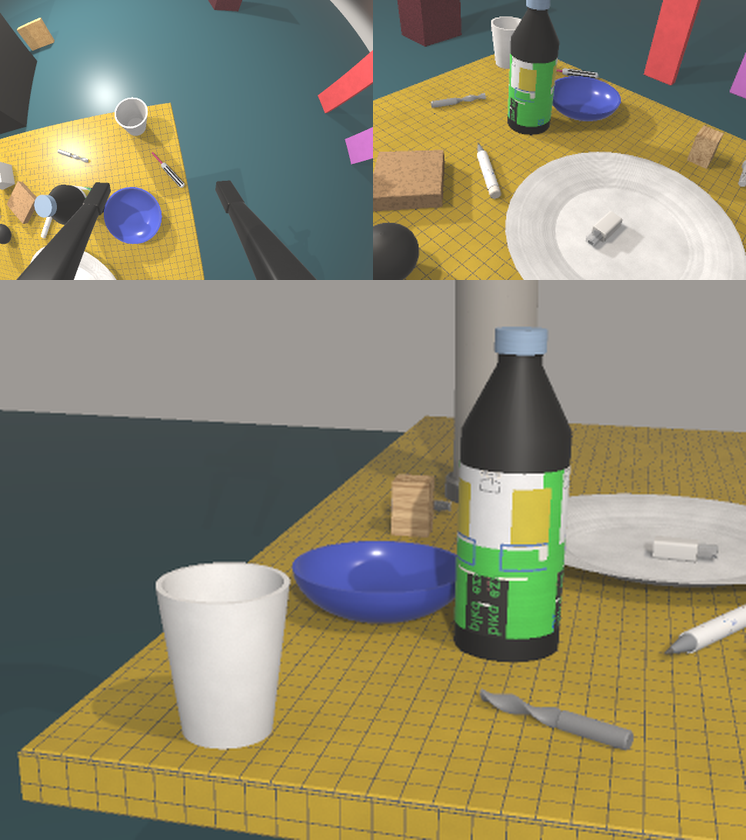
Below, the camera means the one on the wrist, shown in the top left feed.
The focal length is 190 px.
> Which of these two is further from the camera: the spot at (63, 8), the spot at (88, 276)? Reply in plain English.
The spot at (63, 8) is further away.
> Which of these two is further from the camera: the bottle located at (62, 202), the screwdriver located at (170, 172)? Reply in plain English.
The screwdriver is further away.
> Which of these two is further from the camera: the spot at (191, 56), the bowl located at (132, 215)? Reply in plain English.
The spot at (191, 56) is further away.
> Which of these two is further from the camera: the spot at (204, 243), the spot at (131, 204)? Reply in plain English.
The spot at (204, 243) is further away.
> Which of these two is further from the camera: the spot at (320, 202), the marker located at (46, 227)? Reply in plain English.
The spot at (320, 202) is further away.
